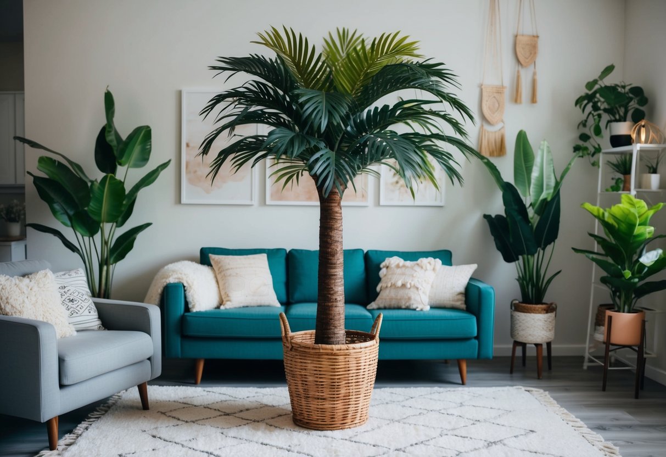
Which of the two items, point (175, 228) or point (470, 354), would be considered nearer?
point (470, 354)

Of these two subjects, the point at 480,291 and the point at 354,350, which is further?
the point at 480,291

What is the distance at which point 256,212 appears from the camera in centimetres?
433

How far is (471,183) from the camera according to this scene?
4383 millimetres

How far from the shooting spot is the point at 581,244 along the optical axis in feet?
14.6

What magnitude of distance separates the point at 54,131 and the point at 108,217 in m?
1.01

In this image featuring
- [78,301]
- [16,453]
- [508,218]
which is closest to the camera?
[16,453]

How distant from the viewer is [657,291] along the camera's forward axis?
3730 millimetres

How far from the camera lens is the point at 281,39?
2.74 metres

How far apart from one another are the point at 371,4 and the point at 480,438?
3200 mm

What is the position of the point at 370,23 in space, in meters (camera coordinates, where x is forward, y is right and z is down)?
(4.29, 0.29, -1.59)

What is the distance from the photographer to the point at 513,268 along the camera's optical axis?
14.5 feet

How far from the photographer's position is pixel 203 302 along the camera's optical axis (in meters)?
3.60

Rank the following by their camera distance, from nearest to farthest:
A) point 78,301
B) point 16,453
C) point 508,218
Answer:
point 16,453, point 78,301, point 508,218

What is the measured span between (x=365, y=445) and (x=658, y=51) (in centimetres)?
343

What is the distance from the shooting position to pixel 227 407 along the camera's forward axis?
309cm

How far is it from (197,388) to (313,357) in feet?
3.73

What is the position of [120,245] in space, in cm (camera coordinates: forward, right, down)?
(399, -153, 12)

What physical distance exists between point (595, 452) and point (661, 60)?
2.84 metres

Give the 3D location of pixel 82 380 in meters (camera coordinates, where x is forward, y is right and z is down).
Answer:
(2.63, -1.19, 0.72)

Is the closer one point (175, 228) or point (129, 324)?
point (129, 324)

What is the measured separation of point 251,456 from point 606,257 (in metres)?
3.32

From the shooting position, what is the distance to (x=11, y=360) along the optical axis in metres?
2.50
